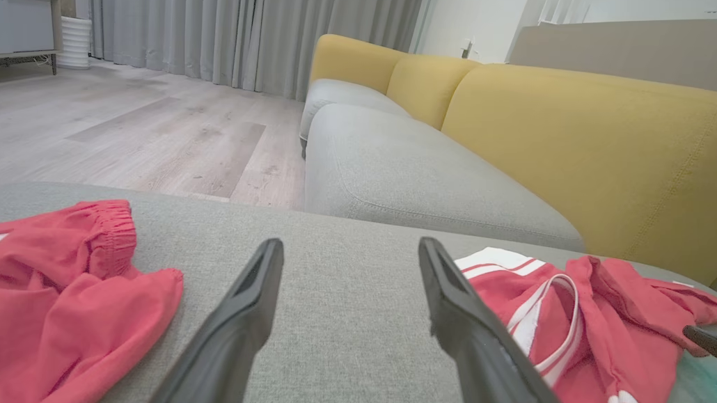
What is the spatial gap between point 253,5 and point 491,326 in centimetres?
371.1

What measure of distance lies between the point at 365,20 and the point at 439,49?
1004 millimetres

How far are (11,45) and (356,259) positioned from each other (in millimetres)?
2584

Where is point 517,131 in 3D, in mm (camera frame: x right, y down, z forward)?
(508, -224, 1111)

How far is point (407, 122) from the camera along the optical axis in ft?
4.671

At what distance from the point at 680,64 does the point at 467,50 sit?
1.416 meters

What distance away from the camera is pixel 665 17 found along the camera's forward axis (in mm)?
1296

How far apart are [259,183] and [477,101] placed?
945mm

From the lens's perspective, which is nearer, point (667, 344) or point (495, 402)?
point (495, 402)

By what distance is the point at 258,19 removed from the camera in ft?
10.496

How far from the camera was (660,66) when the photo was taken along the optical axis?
3.365 feet

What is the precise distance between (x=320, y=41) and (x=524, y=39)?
152.8 centimetres

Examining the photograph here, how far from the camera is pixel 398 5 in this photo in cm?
333.5

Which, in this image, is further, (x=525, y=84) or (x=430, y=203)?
(x=525, y=84)

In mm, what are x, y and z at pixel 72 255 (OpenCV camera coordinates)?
(-161, 30, 180)

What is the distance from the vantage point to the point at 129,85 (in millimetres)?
2403

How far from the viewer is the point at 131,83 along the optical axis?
245.3cm

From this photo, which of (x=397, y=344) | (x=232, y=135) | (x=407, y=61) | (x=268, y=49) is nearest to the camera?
(x=397, y=344)

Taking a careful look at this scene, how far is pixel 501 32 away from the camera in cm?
188.7

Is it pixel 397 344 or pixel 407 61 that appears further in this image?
pixel 407 61

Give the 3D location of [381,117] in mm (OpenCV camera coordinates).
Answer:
(88, -321, 1328)

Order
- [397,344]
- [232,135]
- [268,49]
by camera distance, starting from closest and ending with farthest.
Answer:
1. [397,344]
2. [232,135]
3. [268,49]

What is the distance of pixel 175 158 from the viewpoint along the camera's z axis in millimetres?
1407
